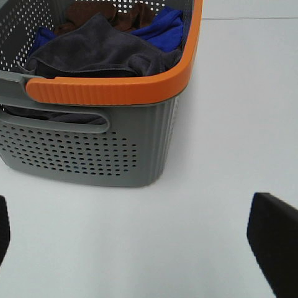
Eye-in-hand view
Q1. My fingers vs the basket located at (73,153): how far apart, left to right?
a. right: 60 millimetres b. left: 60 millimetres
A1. b.

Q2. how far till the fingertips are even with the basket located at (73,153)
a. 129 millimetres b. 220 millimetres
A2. b.

